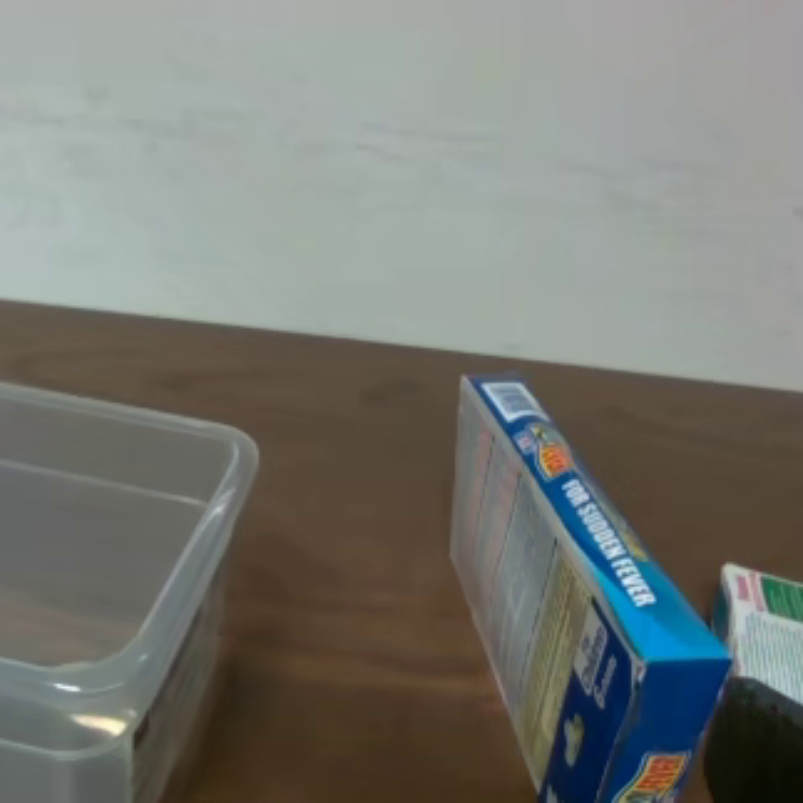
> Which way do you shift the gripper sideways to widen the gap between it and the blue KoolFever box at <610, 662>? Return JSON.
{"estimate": "left"}
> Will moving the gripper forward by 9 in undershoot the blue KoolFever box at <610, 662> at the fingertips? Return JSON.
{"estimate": false}
